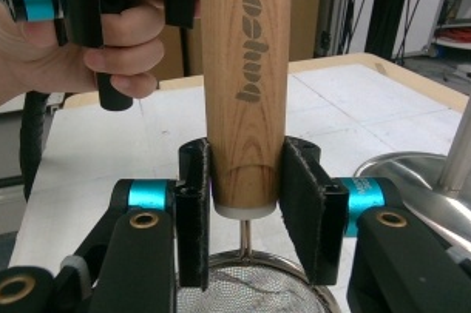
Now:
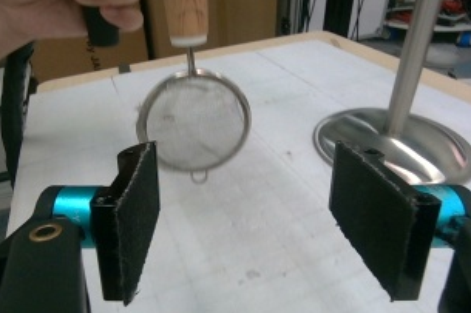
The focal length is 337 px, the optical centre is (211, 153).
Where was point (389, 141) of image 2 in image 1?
[444, 199]
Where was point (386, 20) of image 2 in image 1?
[435, 38]
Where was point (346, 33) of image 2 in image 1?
[391, 53]
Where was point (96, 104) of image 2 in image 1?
[119, 125]
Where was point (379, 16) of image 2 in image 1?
[427, 33]
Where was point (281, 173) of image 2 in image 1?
hidden
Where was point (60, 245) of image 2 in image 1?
on the gripper
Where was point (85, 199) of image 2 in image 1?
on the gripper
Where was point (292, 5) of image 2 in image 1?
[334, 19]
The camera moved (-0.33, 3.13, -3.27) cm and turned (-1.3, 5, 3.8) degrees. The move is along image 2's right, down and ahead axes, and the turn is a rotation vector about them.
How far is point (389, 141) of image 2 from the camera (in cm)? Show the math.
Match in image 1: (444, 199)
Lens distortion: small
With the camera's turn undone = (444, 199) rotated by (1.3, -5, -3.8) degrees = (405, 175)
Disparity in y = 175 - 141 = 34 px
Pixels from centre = 175 - 153 = 22 px
Depth = (focal length × move down - pixels from centre × move ahead) / disparity = (337 × 3.13 - 22 × (-3.27)) / 34 = (1054.81 - (-71.94)) / 34 = 1126.75 / 34 = 33.1 cm
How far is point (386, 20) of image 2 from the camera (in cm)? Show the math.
Match in image 1: (435, 38)
Lens distortion: small
With the camera's turn undone = (435, 38) rotated by (1.3, -5, -3.8) degrees = (389, 22)
Disparity in x = 389 - 386 = 3 px, too small to triangulate
Depth by eye ≈ 266.2 cm
